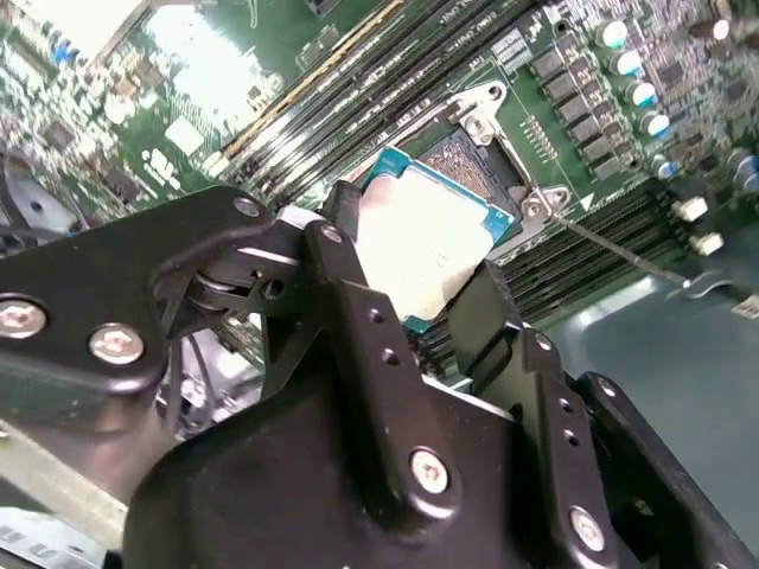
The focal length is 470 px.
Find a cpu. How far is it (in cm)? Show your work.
Pixel: (428, 235)
Edge pixels: (362, 194), (468, 277)
Apparent size = sqrt((468 - 362)^2 + (277 - 194)^2) = 135 px
Physical size: about 4.3 cm
Depth = focal length * physical size / apparent size = 470 * 4.3 / 135 = 15.0 cm
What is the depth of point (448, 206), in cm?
14.0
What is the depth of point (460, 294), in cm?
15.5
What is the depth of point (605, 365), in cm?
21.3
